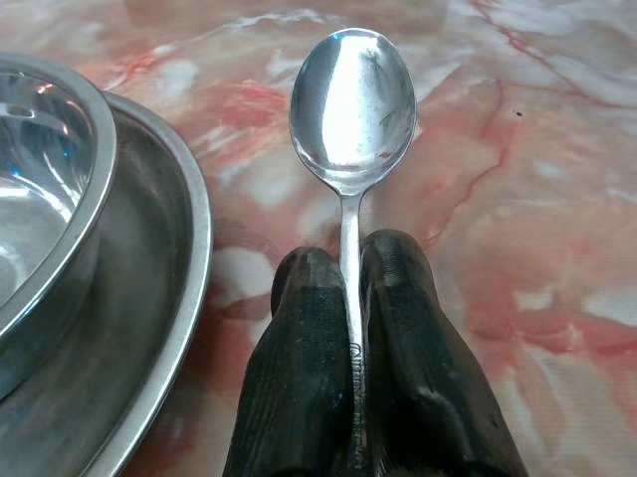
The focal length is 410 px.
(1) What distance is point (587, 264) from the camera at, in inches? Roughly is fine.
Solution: roughly 6 in
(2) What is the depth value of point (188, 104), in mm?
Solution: roughly 206 mm
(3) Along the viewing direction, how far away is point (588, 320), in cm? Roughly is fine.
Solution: roughly 13 cm
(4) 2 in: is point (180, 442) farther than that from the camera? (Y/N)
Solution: Y
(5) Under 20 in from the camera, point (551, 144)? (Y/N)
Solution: Y
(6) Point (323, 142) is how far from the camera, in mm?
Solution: roughly 129 mm
